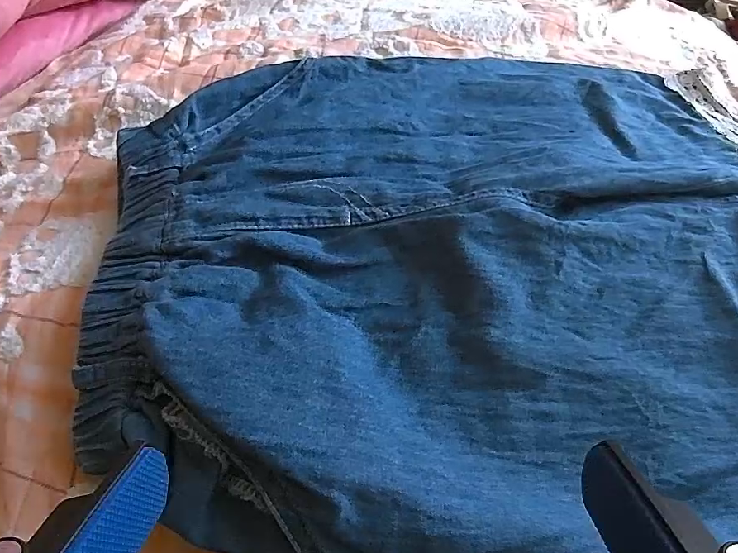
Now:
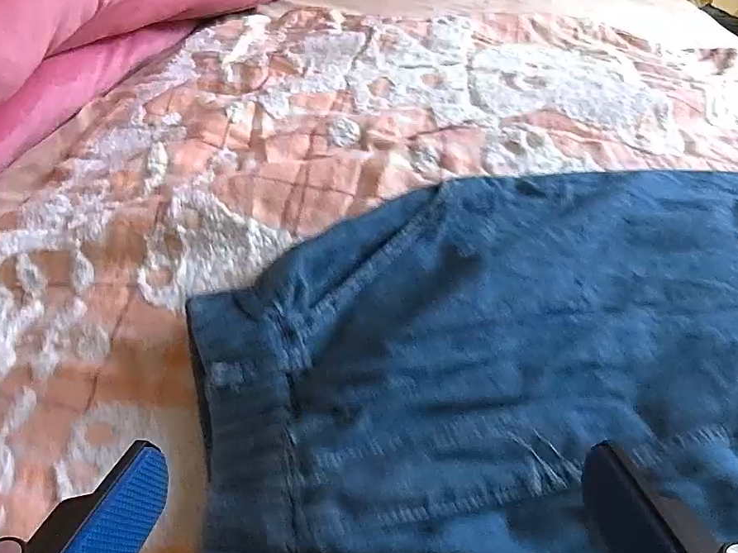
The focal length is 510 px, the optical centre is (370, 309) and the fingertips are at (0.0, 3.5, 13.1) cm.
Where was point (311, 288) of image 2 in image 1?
[201, 118]
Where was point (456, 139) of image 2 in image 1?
[334, 46]
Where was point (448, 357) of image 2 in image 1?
[290, 148]
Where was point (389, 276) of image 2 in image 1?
[259, 114]
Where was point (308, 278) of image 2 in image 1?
[199, 111]
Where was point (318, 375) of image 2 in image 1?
[198, 164]
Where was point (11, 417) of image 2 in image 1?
out of view
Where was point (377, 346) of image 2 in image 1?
[239, 141]
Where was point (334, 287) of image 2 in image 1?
[219, 121]
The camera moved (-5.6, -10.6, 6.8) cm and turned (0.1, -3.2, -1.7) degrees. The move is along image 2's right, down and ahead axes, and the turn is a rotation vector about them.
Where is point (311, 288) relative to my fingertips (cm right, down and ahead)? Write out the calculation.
Same point in image 1: (201, 118)
Lens distortion: too large to triangulate
Estimated depth ≈ 21.1 cm
Right of the camera = (x - centre x) * depth / focal length = (311 - 370) * 21.1 / 510 = -2.4 cm
Down from the camera = (y - centre y) * depth / focal length = (288 - 309) * 21.1 / 510 = -0.9 cm
Offset = (right, down, depth) - fingertips = (-2.4, -0.9, 21.1) - (0.0, 3.5, 13.1) = (-2.4, -4.4, 8.0) cm
Between the fingers? no
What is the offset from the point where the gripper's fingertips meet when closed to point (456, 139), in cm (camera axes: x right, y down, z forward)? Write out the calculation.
Same point in image 1: (334, 46)
Lens distortion: too large to triangulate
Estimated depth ≈ 31.6 cm
Right of the camera ≈ 5.6 cm
Down from the camera ≈ -11.1 cm
Offset = (right, down, depth) - fingertips = (5.6, -11.1, 31.6) - (0.0, 3.5, 13.1) = (5.6, -14.6, 18.5) cm
Between the fingers? no
